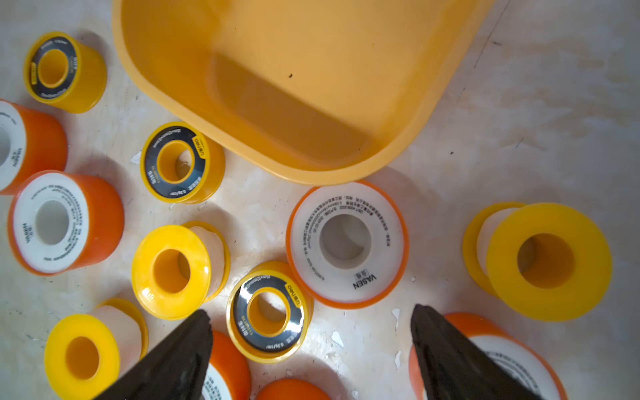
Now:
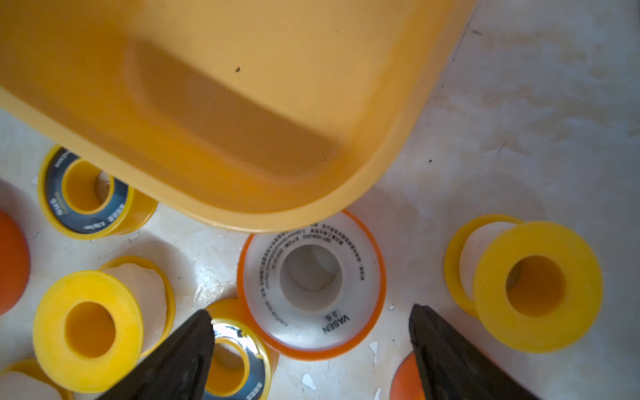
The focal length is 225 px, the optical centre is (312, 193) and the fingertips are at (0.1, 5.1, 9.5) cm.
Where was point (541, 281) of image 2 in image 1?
[553, 259]
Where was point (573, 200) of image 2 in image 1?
[590, 192]
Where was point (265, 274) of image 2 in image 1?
[308, 236]
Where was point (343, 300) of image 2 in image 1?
[371, 262]
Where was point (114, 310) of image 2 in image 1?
[190, 257]
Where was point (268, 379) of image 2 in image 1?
[305, 325]
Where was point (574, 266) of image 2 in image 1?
[582, 244]
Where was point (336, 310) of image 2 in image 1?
[365, 270]
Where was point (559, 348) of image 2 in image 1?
[571, 319]
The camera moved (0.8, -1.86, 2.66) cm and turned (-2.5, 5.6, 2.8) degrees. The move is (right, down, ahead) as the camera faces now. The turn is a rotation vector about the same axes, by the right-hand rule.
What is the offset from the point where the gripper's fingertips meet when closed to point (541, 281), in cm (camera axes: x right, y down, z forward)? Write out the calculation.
Same point in image 1: (553, 259)
Lens distortion: small
Without the rotation = (553, 259) rotated by (2.5, -5.6, -2.8) degrees = (510, 233)
Parallax in y = 233 - 281 = -48 px
Pixels from centre = 233 - 193 = 40 px
Depth = (focal length * move down - pixels from centre * move ahead) / parallax = (225 * (-1.86) - 40 * 2.66) / (-48) = (-418.5 - 106.4) / (-48) = -524.9 / (-48) = 10.9 cm
Right of the camera: about 11.1 cm
Down from the camera: about 4.0 cm
Offset = (right, down, depth) - fingertips = (11.1, 4.0, 10.9) - (0.1, 5.1, 9.5) = (11.0, -1.1, 1.4) cm
Would closing now pinch that exact spot? no
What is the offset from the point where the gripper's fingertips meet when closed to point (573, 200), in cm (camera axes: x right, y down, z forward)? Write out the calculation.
Same point in image 1: (590, 192)
Lens distortion: small
Without the rotation = (590, 192) rotated by (2.5, -5.6, -2.8) degrees = (540, 171)
Parallax in x = 540 - 573 = -33 px
Pixels from centre = 540 - 312 = 228 px
Depth = (focal length * move right - pixels from centre * move ahead) / parallax = (225 * 0.8 - 228 * 2.66) / (-33) = (180 - 606.48) / (-33) = -426.48 / (-33) = 12.9 cm
Right of the camera = (x - centre x) * depth / focal length = (573 - 312) * 12.9 / 225 = 15.0 cm
Down from the camera = (y - centre y) * depth / focal length = (200 - 193) * 12.9 / 225 = 0.4 cm
Offset = (right, down, depth) - fingertips = (15.0, 0.4, 12.9) - (0.1, 5.1, 9.5) = (14.9, -4.7, 3.4) cm
Would closing now pinch that exact spot? no
